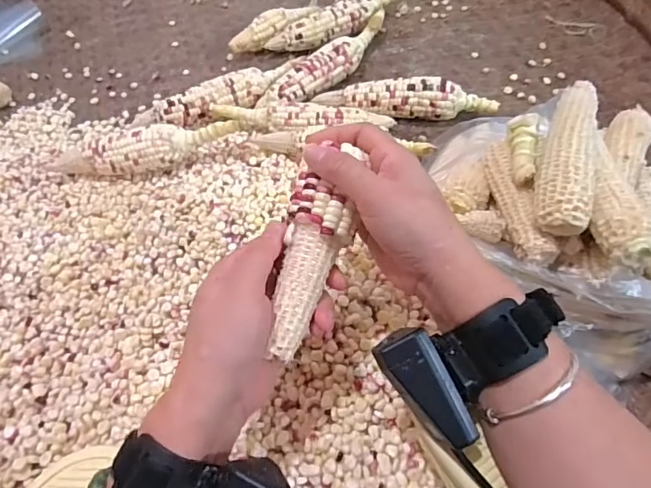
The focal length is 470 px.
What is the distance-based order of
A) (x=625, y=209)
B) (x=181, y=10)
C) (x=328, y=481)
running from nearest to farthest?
(x=625, y=209), (x=328, y=481), (x=181, y=10)

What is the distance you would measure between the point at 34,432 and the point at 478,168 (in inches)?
17.38

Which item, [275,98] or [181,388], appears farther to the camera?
[275,98]

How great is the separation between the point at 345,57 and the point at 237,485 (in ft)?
1.75

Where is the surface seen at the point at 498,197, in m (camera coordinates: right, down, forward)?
(0.142, -0.039, 0.394)

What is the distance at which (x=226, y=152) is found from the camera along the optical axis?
1.895ft

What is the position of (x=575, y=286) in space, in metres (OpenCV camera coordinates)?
(0.190, 0.031, 0.369)

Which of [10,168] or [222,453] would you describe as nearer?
[222,453]

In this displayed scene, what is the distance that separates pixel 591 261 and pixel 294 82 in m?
0.40

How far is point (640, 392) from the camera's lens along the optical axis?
41.3 centimetres

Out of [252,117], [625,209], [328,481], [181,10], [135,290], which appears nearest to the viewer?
[625,209]

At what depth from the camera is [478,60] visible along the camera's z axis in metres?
0.66

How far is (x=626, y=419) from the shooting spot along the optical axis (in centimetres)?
26.5

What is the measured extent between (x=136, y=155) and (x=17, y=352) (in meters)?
0.23

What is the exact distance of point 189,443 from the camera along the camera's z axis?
26.9 cm

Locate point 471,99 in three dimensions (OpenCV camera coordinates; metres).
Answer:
(0.179, -0.179, 0.577)

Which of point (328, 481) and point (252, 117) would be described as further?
point (252, 117)

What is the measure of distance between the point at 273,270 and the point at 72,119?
1.656 ft

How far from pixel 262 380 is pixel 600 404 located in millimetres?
187

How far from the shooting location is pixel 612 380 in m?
0.41

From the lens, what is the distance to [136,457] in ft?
0.87

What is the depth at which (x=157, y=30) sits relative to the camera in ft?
2.51

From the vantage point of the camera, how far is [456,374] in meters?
0.28
